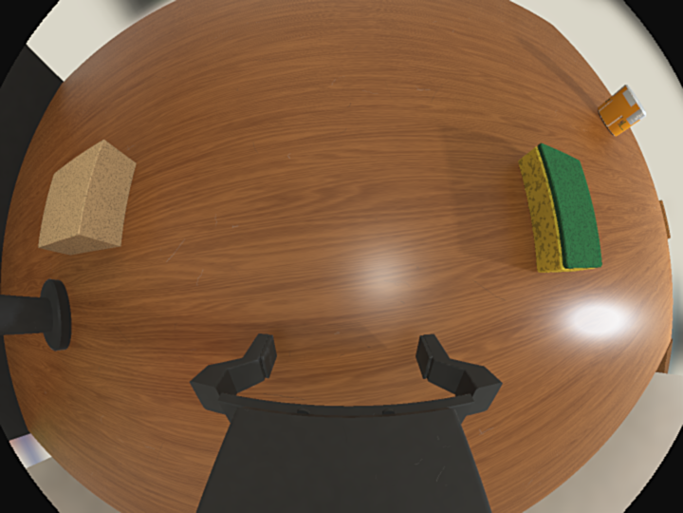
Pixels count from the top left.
<question>Measure how far the sponge at (x=560, y=211) sits above or below the gripper's centerline in the wrist view. (Unit: metres) Round it. Use a full sentence.</question>
<answer>Viewed through the wrist-mounted camera, the sponge at (x=560, y=211) is displaced vertically from the gripper's boresight by 0.09 metres up.</answer>
<question>Measure how far the box at (x=92, y=203) sits above or below the gripper's centerline in the wrist view. (Unit: metres) Round it. Use a full sentence.</question>
<answer>Viewed through the wrist-mounted camera, the box at (x=92, y=203) is displaced vertically from the gripper's boresight by 0.10 metres up.</answer>
<question>Measure how far the point at (x=352, y=215) sits above or below the gripper's centerline in the wrist view. (Unit: metres) Round it. Use a full sentence.</question>
<answer>Viewed through the wrist-mounted camera, the point at (x=352, y=215) is displaced vertically from the gripper's boresight by 0.07 metres up.</answer>
<question>Measure how far the point at (x=286, y=65) sits above or below the gripper's centerline in the wrist view. (Unit: metres) Round it. Use a full sentence.</question>
<answer>Viewed through the wrist-mounted camera, the point at (x=286, y=65) is displaced vertically from the gripper's boresight by 0.22 metres up.</answer>
<question>Measure how far the point at (x=527, y=270) sits above or below the gripper's centerline in the wrist view. (Unit: metres) Round it. Use a full sentence.</question>
<answer>Viewed through the wrist-mounted camera, the point at (x=527, y=270) is displaced vertically from the gripper's boresight by 0.03 metres up.</answer>
<question>sideways move needed to align with the box at (x=92, y=203)? (Unit: metres) Round it. Use a full sentence.</question>
<answer>The TCP must translate sideways to align with the box at (x=92, y=203), by 0.21 metres left.</answer>
